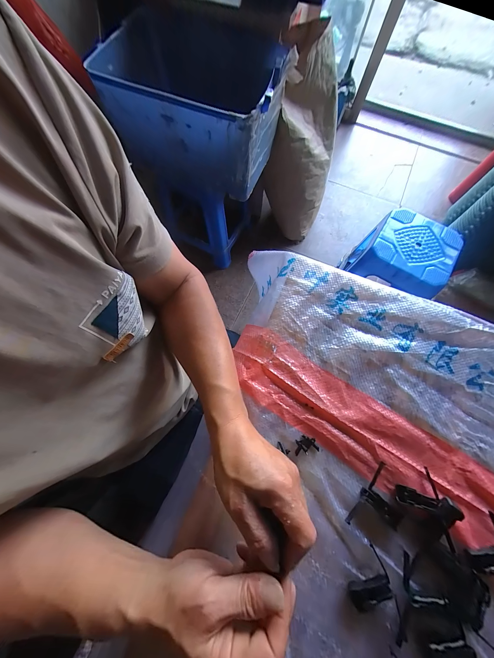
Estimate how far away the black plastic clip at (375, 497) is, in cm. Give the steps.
Edge pixels: (384, 463), (384, 521)
True size: about 7.2 cm
Apparent size = 521 - 463 = 58 px
Focal length: about 220 px
Depth = focal length * true size / apparent size = 220 * 7.2 / 58 = 27.3 cm
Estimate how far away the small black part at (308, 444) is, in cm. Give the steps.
Edge pixels: (294, 450), (319, 450)
True size: about 3.3 cm
Apparent size = 319 - 294 = 25 px
Depth = focal length * true size / apparent size = 220 * 3.3 / 25 = 29.0 cm
